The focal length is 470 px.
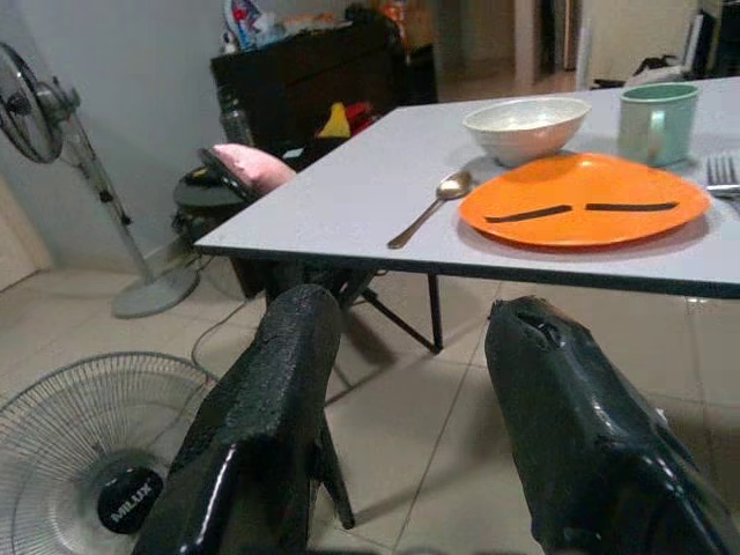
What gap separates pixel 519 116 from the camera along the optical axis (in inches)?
25.70

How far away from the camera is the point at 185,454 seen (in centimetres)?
6.2

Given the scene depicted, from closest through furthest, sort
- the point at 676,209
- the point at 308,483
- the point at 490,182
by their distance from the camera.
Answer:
the point at 308,483 → the point at 676,209 → the point at 490,182

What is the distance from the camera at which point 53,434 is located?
68.5 cm

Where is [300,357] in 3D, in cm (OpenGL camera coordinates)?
(-1.1, -1.2, -7.1)

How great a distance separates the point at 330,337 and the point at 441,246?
40.1cm

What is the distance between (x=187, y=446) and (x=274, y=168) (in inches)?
39.77

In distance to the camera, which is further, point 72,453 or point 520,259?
point 72,453

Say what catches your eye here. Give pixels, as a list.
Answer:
- pedestal fan (102, 183)

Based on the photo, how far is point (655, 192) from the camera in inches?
18.48

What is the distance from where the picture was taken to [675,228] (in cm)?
42.5

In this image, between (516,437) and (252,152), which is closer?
(516,437)

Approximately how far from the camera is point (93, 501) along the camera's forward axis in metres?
0.688

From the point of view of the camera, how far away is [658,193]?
1.532 feet

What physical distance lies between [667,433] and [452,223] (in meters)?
0.464

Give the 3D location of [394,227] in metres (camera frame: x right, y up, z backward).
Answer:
(0.022, 0.058, -0.538)

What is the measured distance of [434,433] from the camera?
110.0cm

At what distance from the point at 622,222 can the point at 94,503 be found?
784 millimetres
